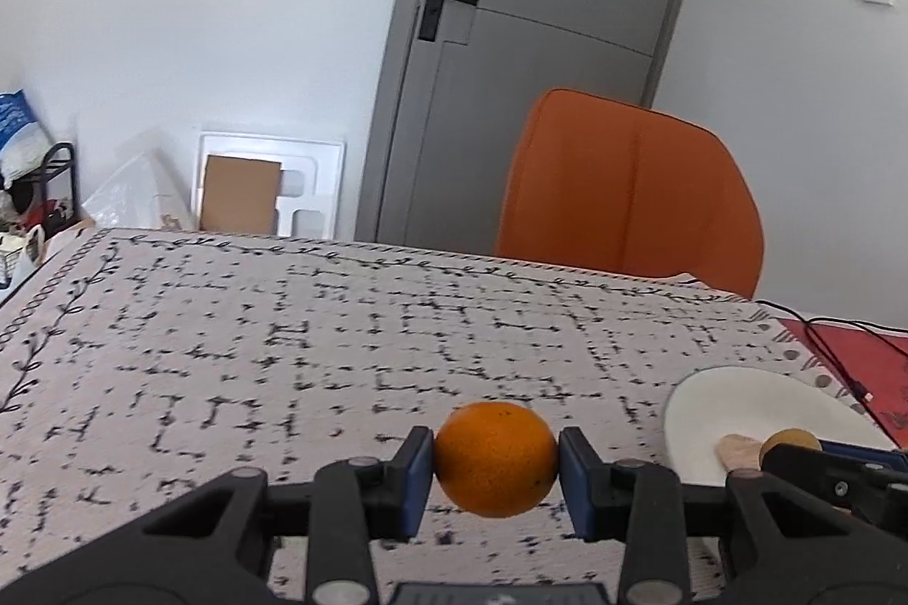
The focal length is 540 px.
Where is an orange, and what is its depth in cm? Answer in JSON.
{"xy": [494, 456], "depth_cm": 13.5}
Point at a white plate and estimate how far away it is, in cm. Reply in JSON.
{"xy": [717, 402], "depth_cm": 31.1}
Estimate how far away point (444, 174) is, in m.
1.613
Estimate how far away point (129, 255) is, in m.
0.345
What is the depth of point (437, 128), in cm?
153.9
